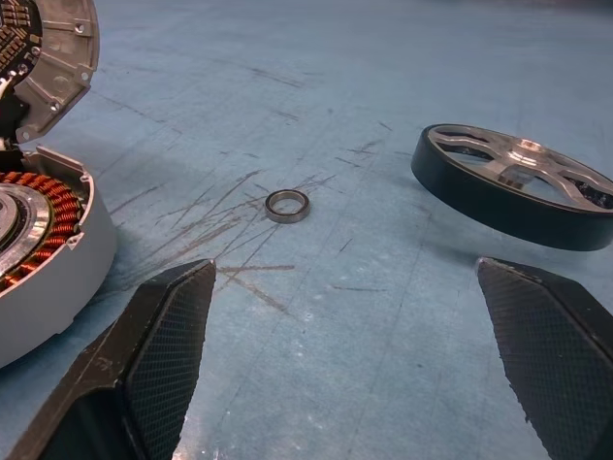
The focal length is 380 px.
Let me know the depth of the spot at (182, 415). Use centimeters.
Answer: Around 7.8 cm.
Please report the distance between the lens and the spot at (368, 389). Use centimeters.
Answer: Around 12.1 cm.
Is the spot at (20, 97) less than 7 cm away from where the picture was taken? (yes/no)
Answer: No.
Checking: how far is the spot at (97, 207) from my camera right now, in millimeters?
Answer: Around 134 mm.
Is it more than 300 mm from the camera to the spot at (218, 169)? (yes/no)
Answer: No.
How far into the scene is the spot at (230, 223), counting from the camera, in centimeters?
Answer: Around 17.2 cm.
